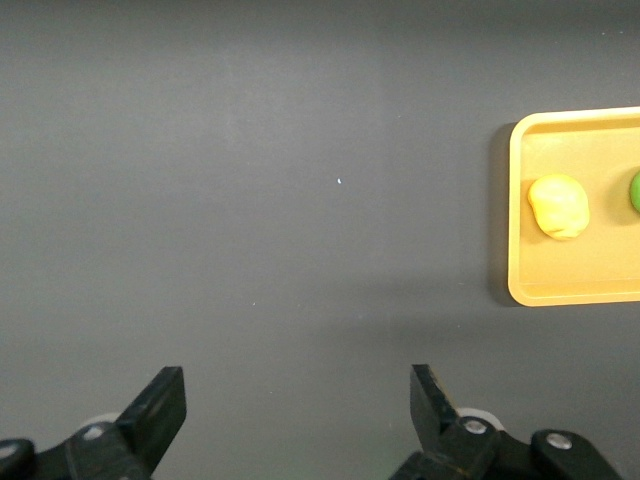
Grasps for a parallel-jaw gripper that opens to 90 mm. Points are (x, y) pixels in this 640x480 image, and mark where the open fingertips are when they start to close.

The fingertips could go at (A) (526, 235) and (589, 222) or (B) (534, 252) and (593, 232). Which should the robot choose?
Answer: A

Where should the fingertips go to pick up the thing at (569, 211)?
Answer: [[521, 209], [573, 175]]

